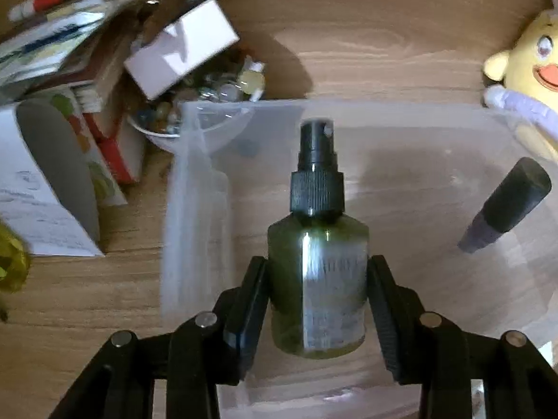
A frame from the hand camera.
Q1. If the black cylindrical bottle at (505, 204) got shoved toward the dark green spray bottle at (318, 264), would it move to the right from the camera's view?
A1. No

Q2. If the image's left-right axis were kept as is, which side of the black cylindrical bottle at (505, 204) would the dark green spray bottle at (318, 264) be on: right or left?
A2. Left

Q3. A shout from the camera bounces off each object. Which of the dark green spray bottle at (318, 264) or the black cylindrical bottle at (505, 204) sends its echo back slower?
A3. The black cylindrical bottle

